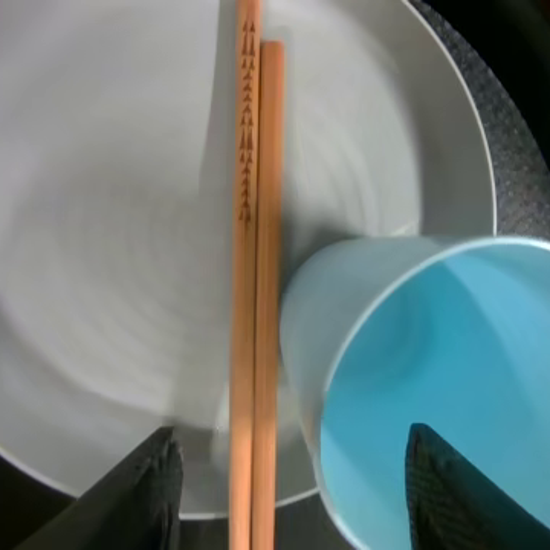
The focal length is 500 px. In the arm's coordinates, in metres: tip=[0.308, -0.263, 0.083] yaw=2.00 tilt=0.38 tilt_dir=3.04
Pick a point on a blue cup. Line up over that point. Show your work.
Blue cup: at (480, 384)
Spot straight below the gripper: (253, 354)
Gap right in the image ≈ 0.065 m
Gap up in the image ≈ -0.004 m
Image right, in the arm's axes = (cos(yaw), sin(yaw)) = (cos(2.00), sin(2.00)) = (-0.416, 0.909)
Image up, in the arm's axes = (-sin(yaw), cos(yaw)) = (-0.909, -0.416)
Move = gap right × image right + gap up × image up = 0.065 × (-0.416, 0.909) + (-0.004) × (-0.909, -0.416) = (-0.023, 0.061) m
Target = tip + move = (0.308, -0.263) + (-0.023, 0.061) = (0.285, -0.202) m
Length of the move = √((-0.023)² + 0.061²) = 0.065 m
Already lined up (within 0.02 m)? 0.065 ≥ 0.02, so no
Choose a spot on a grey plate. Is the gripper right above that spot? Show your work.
Grey plate: at (69, 260)
Spot straight below the gripper: (253, 354)
Gap right in the image ≈ -0.059 m
Gap up in the image ≈ 0.030 m
Image right, in the arm's axes = (cos(yaw), sin(yaw)) = (cos(2.00), sin(2.00)) = (-0.416, 0.909)
Image up, in the arm's axes = (-sin(yaw), cos(yaw)) = (-0.909, -0.416)
Move = gap right × image right + gap up × image up = -0.059 × (-0.416, 0.909) + 0.030 × (-0.909, -0.416) = (-0.003, -0.066) m
Target = tip + move = (0.308, -0.263) + (-0.003, -0.066) = (0.305, -0.329) m
Length of the move = √((-0.003)² + (-0.066)²) = 0.066 m
Lined up (within 0.02 m)? 0.066 ≥ 0.02, so no
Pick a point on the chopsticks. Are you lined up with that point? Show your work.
Chopsticks: at (252, 229)
Spot straight below the gripper: (253, 354)
Gap right in the image ≈ 0.000 m
Gap up in the image ≈ 0.039 m
Image right, in the arm's axes = (cos(yaw), sin(yaw)) = (cos(2.00), sin(2.00)) = (-0.416, 0.909)
Image up, in the arm's axes = (-sin(yaw), cos(yaw)) = (-0.909, -0.416)
Move = gap right × image right + gap up × image up = 0.000 × (-0.416, 0.909) + 0.039 × (-0.909, -0.416) = (-0.035, -0.016) m
Target = tip + move = (0.308, -0.263) + (-0.035, -0.016) = (0.273, -0.279) m
Length of the move = √((-0.035)² + (-0.016)²) = 0.038 m
Lined up (within 0.02 m)? 0.038 ≥ 0.02, so no
